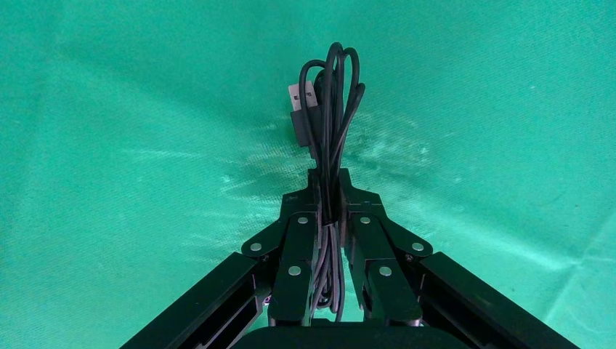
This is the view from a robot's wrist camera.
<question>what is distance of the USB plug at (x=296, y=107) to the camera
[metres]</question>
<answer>0.145</answer>
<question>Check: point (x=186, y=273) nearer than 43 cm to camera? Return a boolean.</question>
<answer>True</answer>
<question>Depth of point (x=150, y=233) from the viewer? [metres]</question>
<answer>0.168</answer>
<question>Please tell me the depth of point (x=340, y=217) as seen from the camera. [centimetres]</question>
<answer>13.7</answer>
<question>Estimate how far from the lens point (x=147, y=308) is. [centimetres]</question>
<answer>17.9</answer>
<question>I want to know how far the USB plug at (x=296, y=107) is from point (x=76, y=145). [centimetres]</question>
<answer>10.8</answer>
